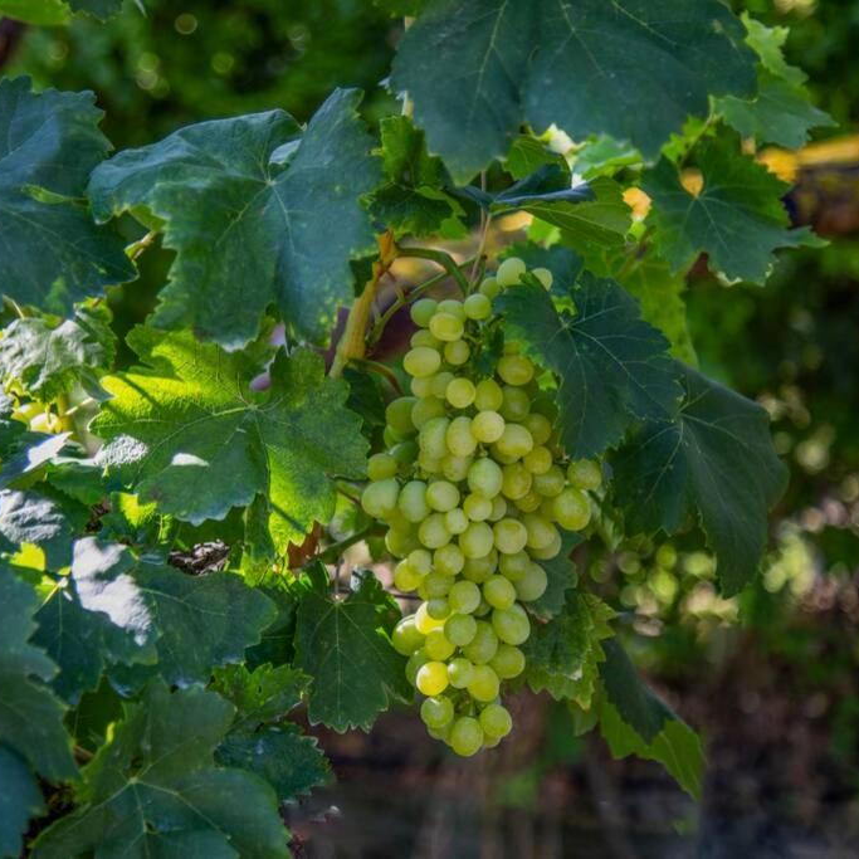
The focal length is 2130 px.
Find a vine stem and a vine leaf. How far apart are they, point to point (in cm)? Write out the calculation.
Vine stem: at (362, 310), depth ≈ 105.8 cm
Vine leaf: at (253, 216), depth ≈ 98.5 cm
Gap across the image ≈ 6.5 cm
Depth gap = 105.8 − 98.5 = 7.3 cm
Total distance = √(gap across the image² + depth gap²) = √(6.5² + 7.3²) = 9.8 cm
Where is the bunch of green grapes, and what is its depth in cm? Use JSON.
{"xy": [473, 511], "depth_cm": 101.6}
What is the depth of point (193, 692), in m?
0.936
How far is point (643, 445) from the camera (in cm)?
108.0
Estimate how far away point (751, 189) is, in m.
1.217
